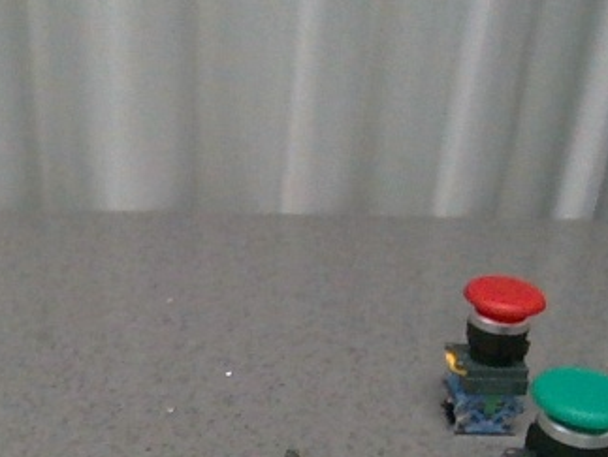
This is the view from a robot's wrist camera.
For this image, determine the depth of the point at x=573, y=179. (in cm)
That's 73.4cm.
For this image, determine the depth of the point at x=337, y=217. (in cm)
That's 69.2cm.
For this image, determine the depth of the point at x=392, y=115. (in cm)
That's 70.2cm.
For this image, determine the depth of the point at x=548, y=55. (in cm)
That's 70.7cm.
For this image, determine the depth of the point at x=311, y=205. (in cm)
That's 70.8cm.
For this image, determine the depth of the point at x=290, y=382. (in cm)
That's 42.2cm.
